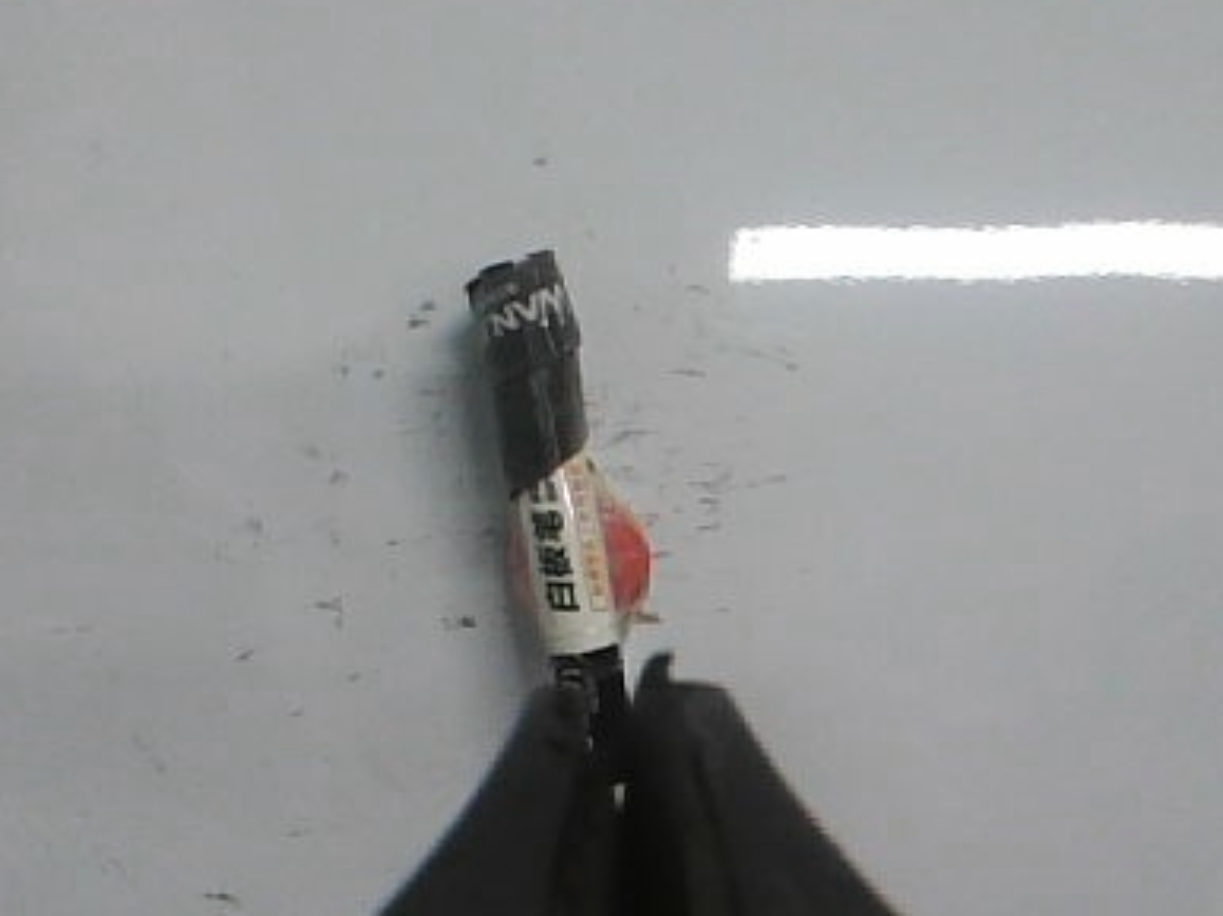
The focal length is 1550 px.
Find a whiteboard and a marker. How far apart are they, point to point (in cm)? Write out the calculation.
Whiteboard: at (87, 115), depth ~ 33.0 cm
Marker: at (581, 543), depth ~ 30.9 cm
Gap across the image ~ 13.8 cm
Depth gap = 33.0 - 30.9 = 2.1 cm
Distance = sqrt(gap across the image**2 + depth gap**2) = sqrt(13.8**2 + 2.1**2) = 14.0 cm
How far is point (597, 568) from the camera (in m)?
0.311
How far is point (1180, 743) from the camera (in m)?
0.337
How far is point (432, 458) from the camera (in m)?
0.334
